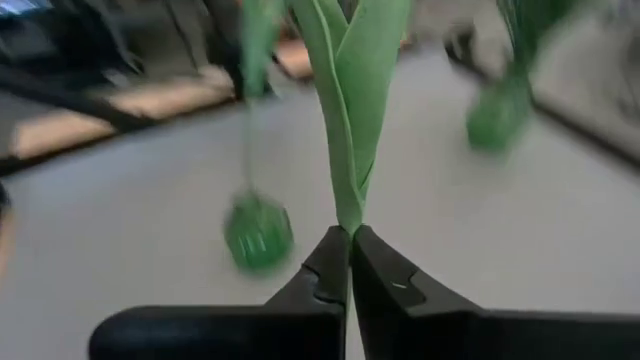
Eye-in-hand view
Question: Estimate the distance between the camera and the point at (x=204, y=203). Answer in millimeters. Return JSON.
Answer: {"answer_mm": 393}

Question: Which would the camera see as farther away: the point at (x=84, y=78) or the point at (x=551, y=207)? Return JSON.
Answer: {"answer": "point at (x=84, y=78)"}

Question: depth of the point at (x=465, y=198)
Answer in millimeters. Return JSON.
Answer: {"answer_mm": 387}

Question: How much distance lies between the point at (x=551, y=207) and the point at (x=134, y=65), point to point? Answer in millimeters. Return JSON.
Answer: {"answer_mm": 2553}

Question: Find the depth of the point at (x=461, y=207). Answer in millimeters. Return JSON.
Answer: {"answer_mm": 378}

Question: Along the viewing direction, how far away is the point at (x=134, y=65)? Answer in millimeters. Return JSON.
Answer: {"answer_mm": 2210}

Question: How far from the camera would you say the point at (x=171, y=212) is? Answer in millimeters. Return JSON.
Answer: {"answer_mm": 385}

